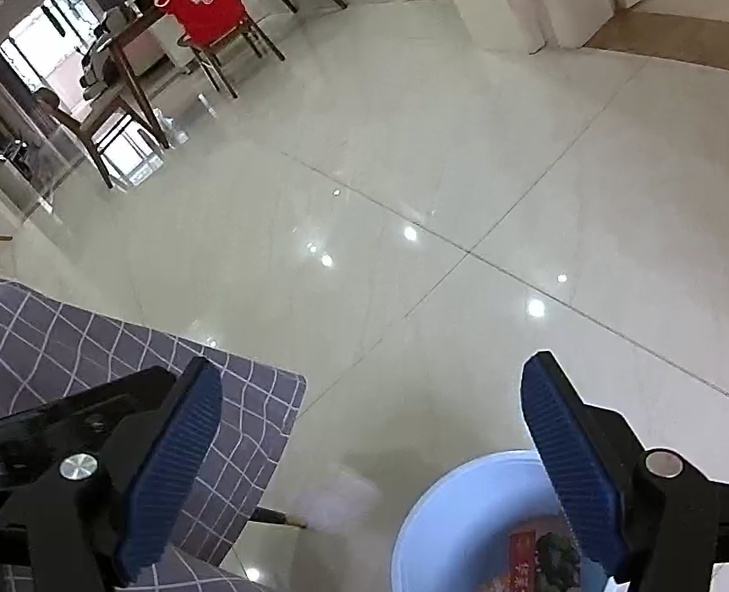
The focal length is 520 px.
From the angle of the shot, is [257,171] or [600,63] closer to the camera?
[600,63]

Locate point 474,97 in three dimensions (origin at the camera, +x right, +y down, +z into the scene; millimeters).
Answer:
(349, -619, 1536)

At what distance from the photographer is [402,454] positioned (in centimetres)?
92.5

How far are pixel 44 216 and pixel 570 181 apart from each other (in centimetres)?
390.0

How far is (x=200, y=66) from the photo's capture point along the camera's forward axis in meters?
3.816

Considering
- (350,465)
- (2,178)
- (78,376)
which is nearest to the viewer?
(78,376)

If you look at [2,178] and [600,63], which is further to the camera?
[2,178]

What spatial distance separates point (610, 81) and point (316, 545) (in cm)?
135.7

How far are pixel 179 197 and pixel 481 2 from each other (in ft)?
4.972

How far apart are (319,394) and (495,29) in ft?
4.268

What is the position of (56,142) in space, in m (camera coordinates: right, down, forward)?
(-3.007, -1.391, 4.269)

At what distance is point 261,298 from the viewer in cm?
143.0

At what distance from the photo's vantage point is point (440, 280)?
114.5 cm

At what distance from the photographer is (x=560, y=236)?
3.422 feet

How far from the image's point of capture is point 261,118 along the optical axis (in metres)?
2.315

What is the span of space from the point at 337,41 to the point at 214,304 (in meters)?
1.752

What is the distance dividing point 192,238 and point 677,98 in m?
1.687

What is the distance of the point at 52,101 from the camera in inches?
106.64

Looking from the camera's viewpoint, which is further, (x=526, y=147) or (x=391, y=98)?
(x=391, y=98)

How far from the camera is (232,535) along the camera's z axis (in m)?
0.533

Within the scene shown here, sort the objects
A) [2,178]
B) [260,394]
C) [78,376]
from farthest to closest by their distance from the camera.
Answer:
[2,178]
[260,394]
[78,376]

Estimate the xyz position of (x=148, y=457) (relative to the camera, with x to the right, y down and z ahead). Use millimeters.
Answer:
(-36, 28, 80)

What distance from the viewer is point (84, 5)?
13.250ft
